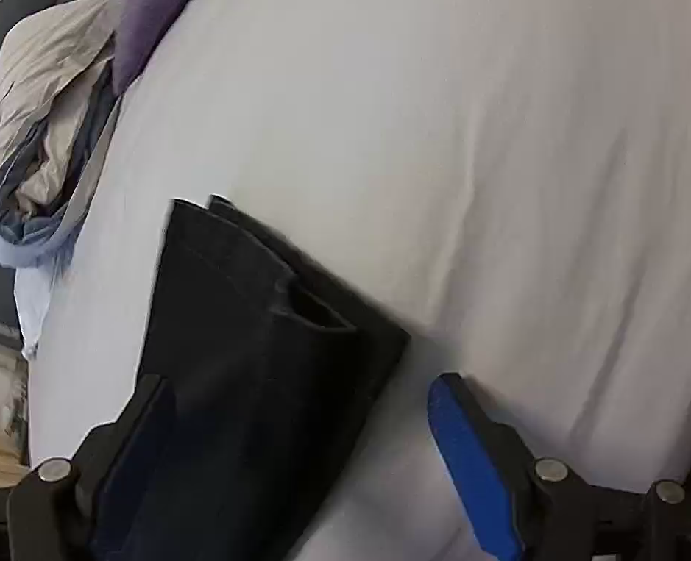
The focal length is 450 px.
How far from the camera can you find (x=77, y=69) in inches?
39.92

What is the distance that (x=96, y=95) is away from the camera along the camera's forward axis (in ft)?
3.393

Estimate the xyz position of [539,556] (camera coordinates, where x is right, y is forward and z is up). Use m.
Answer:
(0.034, 0.060, -0.046)

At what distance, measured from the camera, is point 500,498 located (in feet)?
0.245

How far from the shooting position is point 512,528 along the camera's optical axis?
68 millimetres

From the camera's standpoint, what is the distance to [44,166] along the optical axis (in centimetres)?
95.6

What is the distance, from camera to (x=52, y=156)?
967 millimetres

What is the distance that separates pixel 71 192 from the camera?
1005 mm

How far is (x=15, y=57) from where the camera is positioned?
104.3 centimetres

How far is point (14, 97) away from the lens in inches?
38.21

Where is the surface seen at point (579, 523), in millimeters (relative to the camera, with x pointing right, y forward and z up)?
(45, 68, -46)
